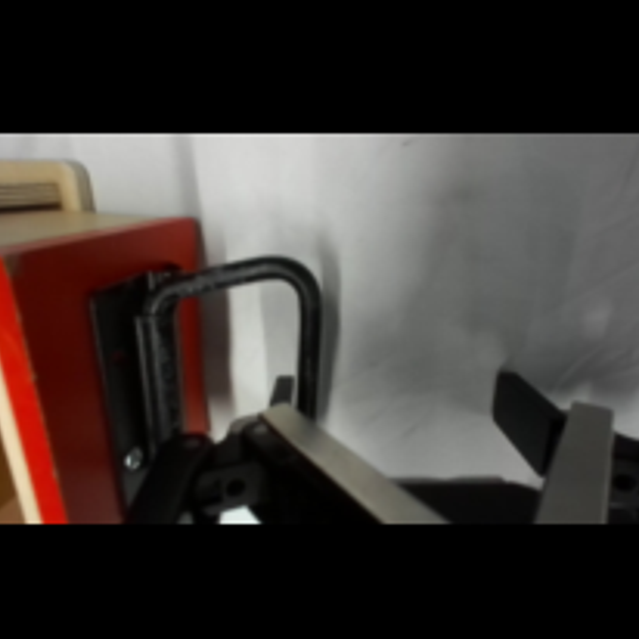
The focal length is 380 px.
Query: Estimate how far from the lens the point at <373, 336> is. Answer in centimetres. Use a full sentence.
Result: The point at <373, 336> is at a depth of 15.8 cm.
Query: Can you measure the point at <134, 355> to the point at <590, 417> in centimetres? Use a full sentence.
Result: The real-world distance between the point at <134, 355> and the point at <590, 417> is approximately 13.9 cm.
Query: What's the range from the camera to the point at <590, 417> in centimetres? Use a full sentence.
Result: Seen from the camera, the point at <590, 417> lies at a depth of 10.0 cm.
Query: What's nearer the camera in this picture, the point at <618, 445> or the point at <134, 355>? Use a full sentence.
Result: Looking at the point at <618, 445> and the point at <134, 355>, what sits nearer the lens is the point at <618, 445>.
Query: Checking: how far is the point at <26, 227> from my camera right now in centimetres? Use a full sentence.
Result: The scene depth at the point at <26, 227> is 12.1 cm.
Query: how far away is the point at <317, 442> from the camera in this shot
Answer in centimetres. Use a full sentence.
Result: The estimated depth of the point at <317, 442> from the camera is 9.1 cm.
